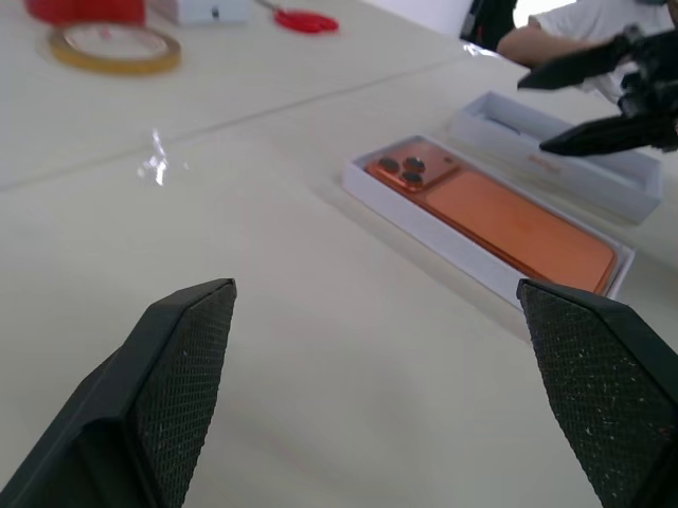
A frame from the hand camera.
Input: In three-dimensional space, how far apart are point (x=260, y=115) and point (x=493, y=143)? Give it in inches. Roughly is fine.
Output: 8 inches
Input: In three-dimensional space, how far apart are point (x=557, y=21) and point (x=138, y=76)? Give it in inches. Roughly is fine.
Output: 43 inches
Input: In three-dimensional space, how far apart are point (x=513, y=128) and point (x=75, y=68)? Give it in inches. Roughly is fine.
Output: 16 inches
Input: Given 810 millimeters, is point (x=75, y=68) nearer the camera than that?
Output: yes
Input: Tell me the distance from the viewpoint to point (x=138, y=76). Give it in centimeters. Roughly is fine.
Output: 35 centimeters
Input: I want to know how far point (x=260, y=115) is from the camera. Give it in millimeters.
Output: 336 millimeters
